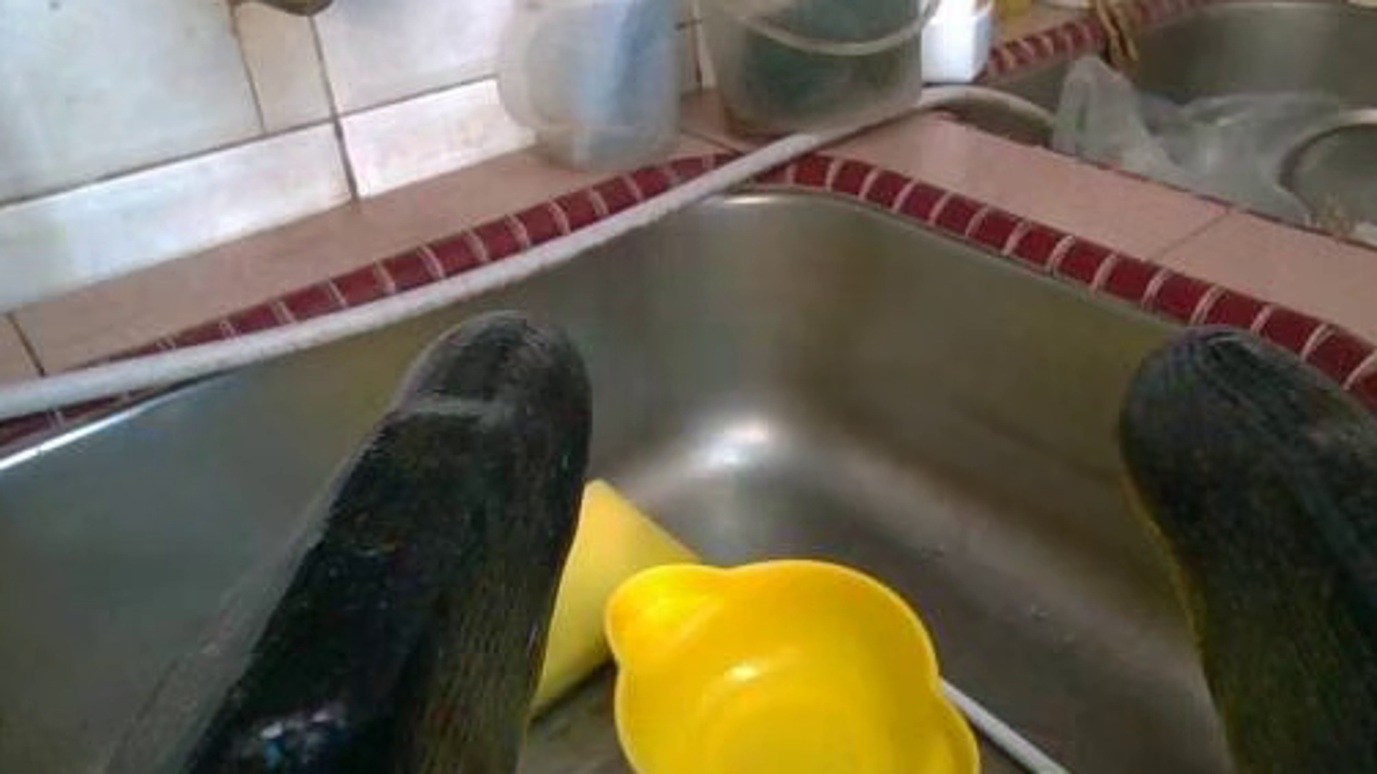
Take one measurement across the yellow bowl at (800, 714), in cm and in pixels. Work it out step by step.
Actual size ≈ 10.5 cm
Edge pixels: (619, 732), (944, 701)
Apparent size = √((944 - 619)² + (732 - 701)²) = 326 px
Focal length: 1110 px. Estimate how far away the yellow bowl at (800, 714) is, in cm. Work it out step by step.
Depth = focal length · actual size / apparent size = 1110 · 10.5 / 326 = 35.8 cm
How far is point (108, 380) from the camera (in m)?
0.349
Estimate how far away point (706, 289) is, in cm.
49.8
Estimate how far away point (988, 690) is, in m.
0.428
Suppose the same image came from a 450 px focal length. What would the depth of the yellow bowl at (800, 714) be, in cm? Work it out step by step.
Depth = focal length · actual size / apparent size = 450 · 10.5 / 326 = 14.5 cm
